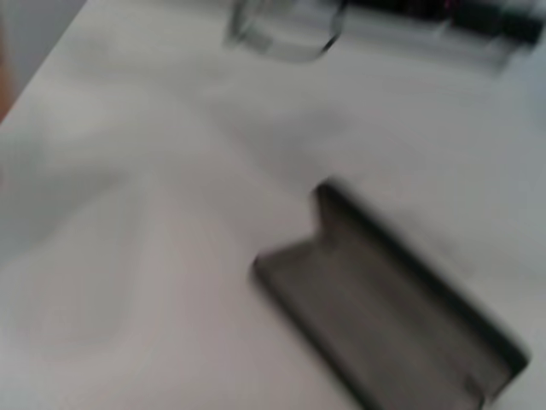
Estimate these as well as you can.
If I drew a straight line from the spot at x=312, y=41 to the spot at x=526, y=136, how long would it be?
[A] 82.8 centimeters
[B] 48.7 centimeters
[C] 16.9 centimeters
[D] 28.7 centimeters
[D]
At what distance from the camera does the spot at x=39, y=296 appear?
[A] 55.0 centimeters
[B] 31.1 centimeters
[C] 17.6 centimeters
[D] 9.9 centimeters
[B]
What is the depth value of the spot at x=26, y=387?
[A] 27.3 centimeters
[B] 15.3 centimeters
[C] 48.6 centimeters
[A]
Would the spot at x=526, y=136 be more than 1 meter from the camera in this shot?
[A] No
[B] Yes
[A]
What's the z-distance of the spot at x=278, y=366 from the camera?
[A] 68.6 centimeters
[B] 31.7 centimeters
[B]
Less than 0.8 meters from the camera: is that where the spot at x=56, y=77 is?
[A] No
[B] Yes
[B]
